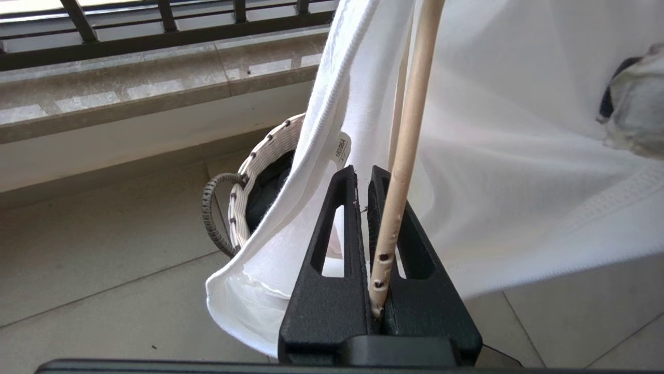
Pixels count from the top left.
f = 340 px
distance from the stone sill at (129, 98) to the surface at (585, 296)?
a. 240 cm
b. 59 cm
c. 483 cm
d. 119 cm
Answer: d
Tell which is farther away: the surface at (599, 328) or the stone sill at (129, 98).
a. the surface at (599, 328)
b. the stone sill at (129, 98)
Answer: a
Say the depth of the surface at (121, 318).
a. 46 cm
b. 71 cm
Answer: b
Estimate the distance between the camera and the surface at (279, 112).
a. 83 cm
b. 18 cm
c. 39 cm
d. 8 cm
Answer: a
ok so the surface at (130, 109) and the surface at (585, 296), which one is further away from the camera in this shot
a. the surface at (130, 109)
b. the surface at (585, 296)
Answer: b
